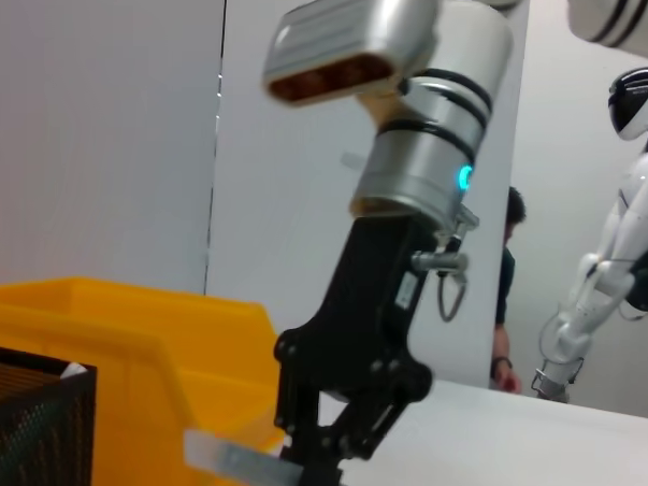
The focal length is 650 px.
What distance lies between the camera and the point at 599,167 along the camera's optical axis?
2.270 m

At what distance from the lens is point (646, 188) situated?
178.2 centimetres

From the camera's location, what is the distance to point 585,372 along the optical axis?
88.05 inches

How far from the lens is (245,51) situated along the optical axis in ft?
2.938

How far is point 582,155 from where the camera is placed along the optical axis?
7.483 feet

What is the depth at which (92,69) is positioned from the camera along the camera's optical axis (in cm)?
66.2

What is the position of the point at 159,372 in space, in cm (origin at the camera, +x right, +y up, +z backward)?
(-9.6, -7.6, -38.1)

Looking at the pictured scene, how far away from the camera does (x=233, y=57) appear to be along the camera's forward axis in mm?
900

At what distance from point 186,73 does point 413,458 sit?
1.774ft

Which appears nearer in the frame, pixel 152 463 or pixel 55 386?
pixel 55 386

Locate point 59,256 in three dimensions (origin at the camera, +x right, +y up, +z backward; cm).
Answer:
(-26.0, -1.3, -64.3)

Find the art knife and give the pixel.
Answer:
[227,462]

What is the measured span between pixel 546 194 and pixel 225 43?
1.693 m

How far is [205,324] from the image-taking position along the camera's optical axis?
51.6cm

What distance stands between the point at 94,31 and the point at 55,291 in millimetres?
280

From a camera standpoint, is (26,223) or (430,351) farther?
(430,351)

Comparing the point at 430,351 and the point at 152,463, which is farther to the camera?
the point at 430,351

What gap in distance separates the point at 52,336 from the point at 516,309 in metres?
2.158
